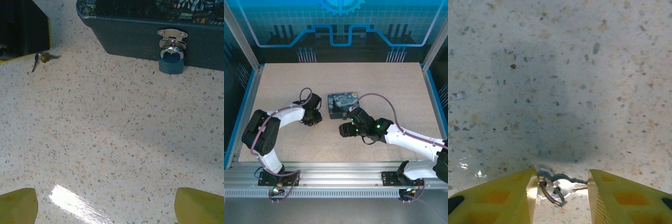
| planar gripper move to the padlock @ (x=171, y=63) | 6.4cm to the right / 4.0cm up |
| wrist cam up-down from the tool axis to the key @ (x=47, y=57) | 3.4cm up |
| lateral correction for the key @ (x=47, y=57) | 7.7cm to the left |
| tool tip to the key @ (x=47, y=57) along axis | 21.2cm |
